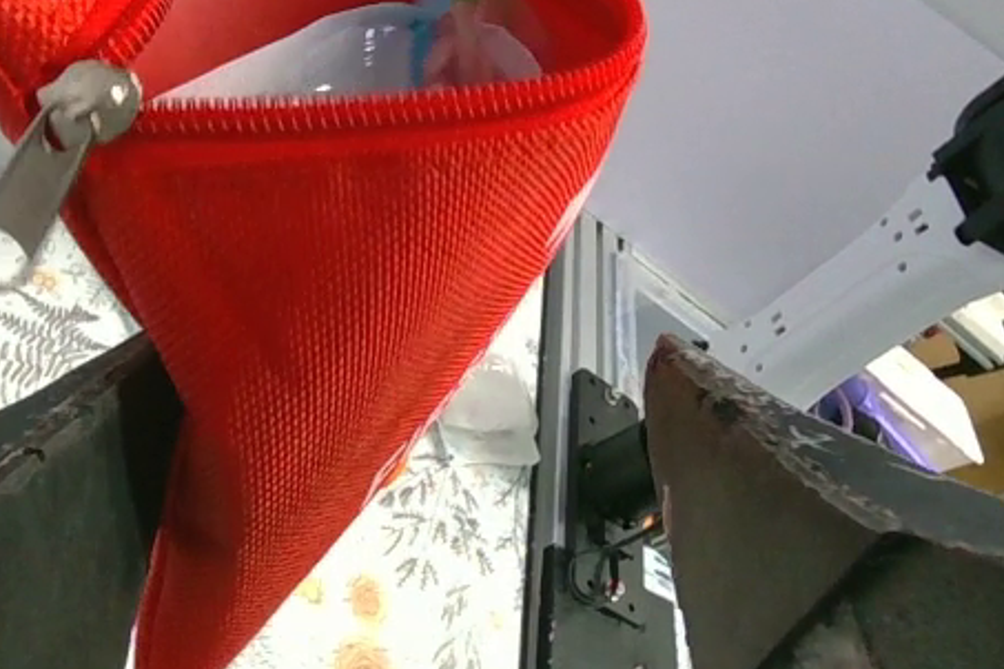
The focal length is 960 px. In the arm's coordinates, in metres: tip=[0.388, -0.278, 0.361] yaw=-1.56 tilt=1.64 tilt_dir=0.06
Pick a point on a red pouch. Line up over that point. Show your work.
Red pouch: pixel (320, 235)
Going straight down, the gripper lands: below the image
Error right in the image ≈ -0.035 m
Error up in the image ≈ -0.023 m, ignoring height (the point only appears above the landing spot because of the viewpoint)
Image right, in the arm's axes = (cos(yaw), sin(yaw)) = (cos(-1.56), sin(-1.56)) = (0.011, -1.000)
Image up, in the arm's axes = (-sin(yaw), cos(yaw)) = (1.000, 0.011)
Move = error right · image right + error up · image up = -0.035 · (0.011, -1.000) + (-0.023) · (1.000, 0.011) = (-0.023, 0.035) m
Goal = tip + move = (0.388, -0.278) + (-0.023, 0.035) = (0.365, -0.243) m
Length of the move = √((-0.023)² + 0.035²) = 0.042 m
Lined up before the move (within 0.02 m)? 0.042 ≥ 0.02, so no
